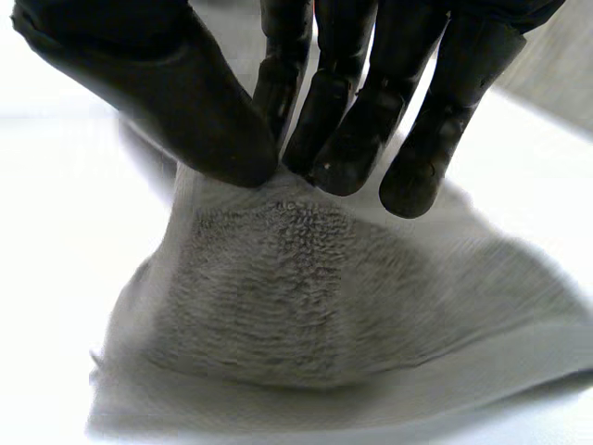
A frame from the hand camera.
Seen from the camera, point (567,144) lies at a depth of 54.0 centimeters.
The depth of point (517,127) is 54.1 centimeters.
From the lens, point (581,166) is about 48.5 centimeters away.
